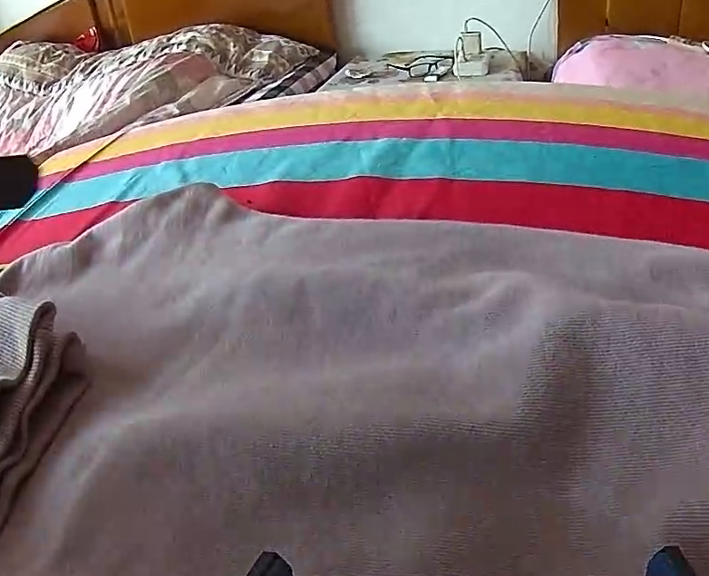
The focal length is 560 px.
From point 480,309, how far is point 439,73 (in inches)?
46.77

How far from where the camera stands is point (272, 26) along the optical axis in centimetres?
153.8

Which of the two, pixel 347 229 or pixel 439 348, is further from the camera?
pixel 347 229

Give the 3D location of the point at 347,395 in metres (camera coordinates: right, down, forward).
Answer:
(-0.002, 0.034, 0.176)

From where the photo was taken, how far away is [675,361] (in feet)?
0.47

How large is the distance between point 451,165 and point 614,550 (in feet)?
0.87

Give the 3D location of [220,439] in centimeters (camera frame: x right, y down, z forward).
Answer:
(-4.4, 4.6, 17.3)

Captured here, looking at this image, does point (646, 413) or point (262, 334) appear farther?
point (262, 334)

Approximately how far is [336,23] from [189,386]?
157.1cm

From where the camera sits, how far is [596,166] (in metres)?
0.32

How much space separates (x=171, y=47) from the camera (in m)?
1.42

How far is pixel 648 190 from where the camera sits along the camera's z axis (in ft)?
0.94

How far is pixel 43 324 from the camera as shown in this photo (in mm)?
223

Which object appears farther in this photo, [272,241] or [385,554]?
[272,241]

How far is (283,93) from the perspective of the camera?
4.192 ft

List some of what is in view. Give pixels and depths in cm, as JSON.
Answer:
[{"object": "lilac knit pants", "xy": [432, 396], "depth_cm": 16.7}, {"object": "striped multicolour bedsheet", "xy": [469, 168], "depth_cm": 33.2}]

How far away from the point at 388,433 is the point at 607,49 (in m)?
1.07

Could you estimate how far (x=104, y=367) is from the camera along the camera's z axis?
226 millimetres
